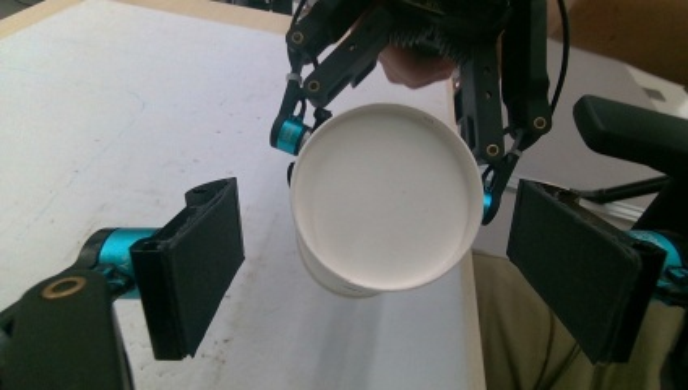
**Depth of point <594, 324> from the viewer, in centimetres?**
7.1 centimetres

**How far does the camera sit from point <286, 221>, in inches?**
10.6 inches

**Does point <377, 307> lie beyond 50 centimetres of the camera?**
no

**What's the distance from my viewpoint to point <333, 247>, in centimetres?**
11.2 centimetres

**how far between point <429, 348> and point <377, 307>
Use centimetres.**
4.0 centimetres

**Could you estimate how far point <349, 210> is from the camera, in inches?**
4.5 inches

